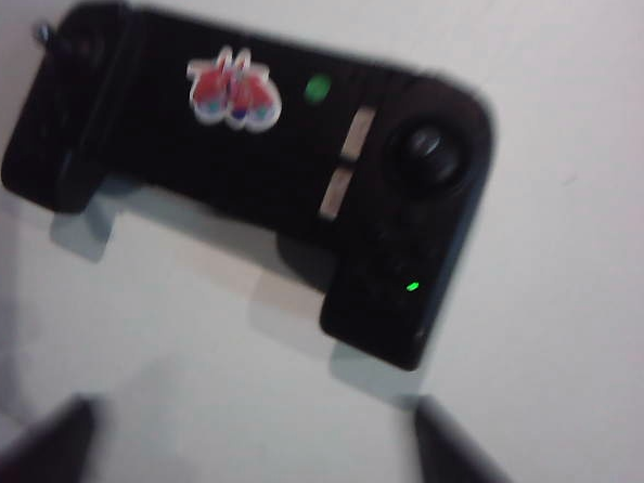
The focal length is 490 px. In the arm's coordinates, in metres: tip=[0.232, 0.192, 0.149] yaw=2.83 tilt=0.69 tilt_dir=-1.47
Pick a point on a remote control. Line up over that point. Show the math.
Remote control: pixel (356, 157)
Where the gripper would land: (353, 346)
Offset right in the picture ≈ 0.001 m
Offset up in the picture ≈ 0.066 m
Picture right, in the arm's axes = (cos(yaw), sin(yaw)) = (cos(2.83), sin(2.83)) = (-0.952, 0.307)
Picture up, in the arm's axes = (-sin(yaw), cos(yaw)) = (-0.307, -0.952)
Move = offset right × picture right + offset up × picture up = 0.001 × (-0.952, 0.307) + 0.066 × (-0.307, -0.952) = (-0.021, -0.063) m
Target = tip + move = (0.232, 0.192) + (-0.021, -0.063) = (0.211, 0.129) m
Length of the move = √((-0.021)² + (-0.063)²) = 0.066 m
Lined up to begin with (within 0.02 m)? 0.066 ≥ 0.02, so no
